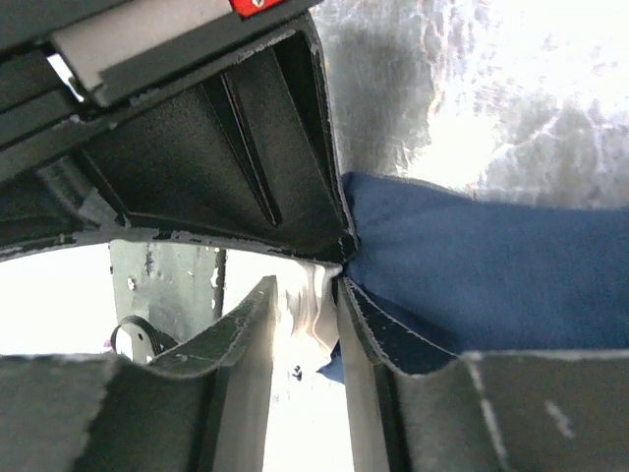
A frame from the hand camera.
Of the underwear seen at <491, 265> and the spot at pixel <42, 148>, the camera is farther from the underwear seen at <491, 265>.
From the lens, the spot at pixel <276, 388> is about 207 mm away.
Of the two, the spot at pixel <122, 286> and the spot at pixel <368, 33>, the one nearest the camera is the spot at pixel <368, 33>.
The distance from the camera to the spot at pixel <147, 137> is 85 mm.
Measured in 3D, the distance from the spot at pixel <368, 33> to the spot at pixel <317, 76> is 42 mm.
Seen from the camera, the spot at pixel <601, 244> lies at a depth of 96 mm.
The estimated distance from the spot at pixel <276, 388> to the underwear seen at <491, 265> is 139 mm.
